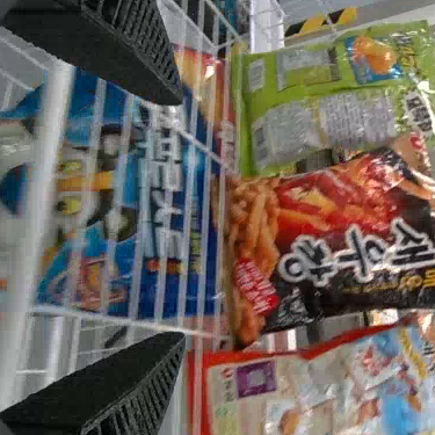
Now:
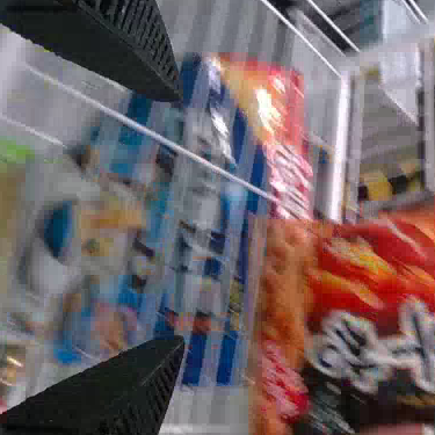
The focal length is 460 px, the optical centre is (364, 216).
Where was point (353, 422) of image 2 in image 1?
[313, 311]
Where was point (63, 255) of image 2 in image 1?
[25, 212]
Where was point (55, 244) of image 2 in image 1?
[10, 202]
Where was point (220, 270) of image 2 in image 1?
[183, 221]
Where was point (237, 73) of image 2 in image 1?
[185, 60]
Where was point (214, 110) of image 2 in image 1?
hidden
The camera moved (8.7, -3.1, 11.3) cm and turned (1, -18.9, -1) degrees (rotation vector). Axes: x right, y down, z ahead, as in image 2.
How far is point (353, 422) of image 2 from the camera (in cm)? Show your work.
In image 1: (313, 311)
Lens distortion: small
With the camera's turn undone = (313, 311) rotated by (-1, 18.9, 1) degrees = (465, 322)
Parallax in x = 465 - 353 = 112 px
Pixels from centre = 465 - 364 = 101 px
Depth = (focal length * move right - pixels from centre * move ahead) / parallax = (460 * 8.7 - 101 * 11.3) / 112 = (4002 - 1141.3) / 112 = 2860.7 / 112 = 25.5 cm
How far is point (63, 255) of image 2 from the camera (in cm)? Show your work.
In image 1: (25, 212)
Lens distortion: too large to triangulate
Estimated depth: about 36.4 cm
